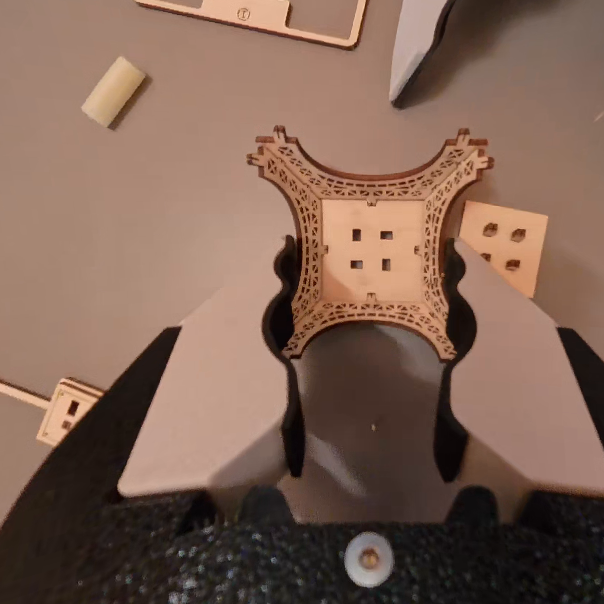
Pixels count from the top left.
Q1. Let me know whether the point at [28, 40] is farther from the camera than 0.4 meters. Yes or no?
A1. no

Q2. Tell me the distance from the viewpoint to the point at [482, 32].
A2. 14.0 centimeters

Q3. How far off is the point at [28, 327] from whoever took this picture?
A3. 18.0 centimeters

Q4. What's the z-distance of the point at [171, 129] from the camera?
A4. 16.6 centimeters

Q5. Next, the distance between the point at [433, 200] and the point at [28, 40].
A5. 17.2 centimeters

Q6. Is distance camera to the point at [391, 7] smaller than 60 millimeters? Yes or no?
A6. no

